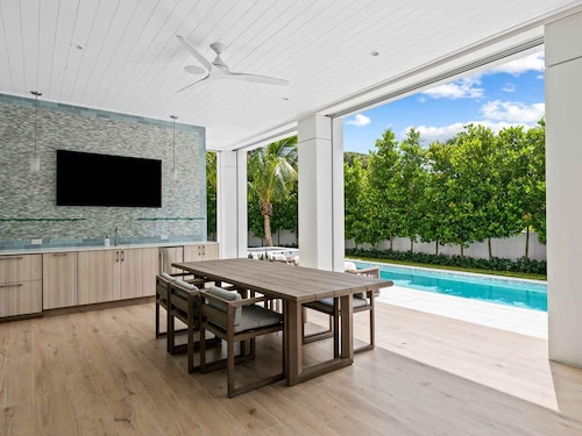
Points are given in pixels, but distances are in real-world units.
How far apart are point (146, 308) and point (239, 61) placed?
3439 mm

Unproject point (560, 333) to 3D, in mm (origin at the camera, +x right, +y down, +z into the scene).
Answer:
(2134, 912, 2795)

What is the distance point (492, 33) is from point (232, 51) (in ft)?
7.87

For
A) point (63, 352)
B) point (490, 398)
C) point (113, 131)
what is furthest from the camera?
point (113, 131)

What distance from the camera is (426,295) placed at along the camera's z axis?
5583mm

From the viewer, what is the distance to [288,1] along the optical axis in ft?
9.39

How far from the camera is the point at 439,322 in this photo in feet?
13.4

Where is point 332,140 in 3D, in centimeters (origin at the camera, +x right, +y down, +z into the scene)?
(65, -120, 581)

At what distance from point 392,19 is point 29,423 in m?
3.73

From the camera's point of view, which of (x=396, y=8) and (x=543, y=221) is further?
(x=543, y=221)

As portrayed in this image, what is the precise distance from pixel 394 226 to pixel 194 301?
9.16 m

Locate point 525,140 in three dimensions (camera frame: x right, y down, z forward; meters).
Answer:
(5.65, -1.88, 8.65)

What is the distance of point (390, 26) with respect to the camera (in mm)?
3163

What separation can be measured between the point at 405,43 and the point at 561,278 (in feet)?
8.08

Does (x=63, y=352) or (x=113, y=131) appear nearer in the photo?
(x=63, y=352)

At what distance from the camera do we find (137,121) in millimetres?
6105

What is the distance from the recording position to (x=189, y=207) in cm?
662

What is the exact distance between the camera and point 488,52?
3.51m

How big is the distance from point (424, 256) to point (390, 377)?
8.86 meters

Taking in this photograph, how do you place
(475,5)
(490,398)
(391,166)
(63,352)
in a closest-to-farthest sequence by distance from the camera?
(490,398) → (475,5) → (63,352) → (391,166)

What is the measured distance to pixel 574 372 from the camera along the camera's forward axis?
2.60 m

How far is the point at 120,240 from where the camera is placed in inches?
233

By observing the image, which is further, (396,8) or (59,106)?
(59,106)
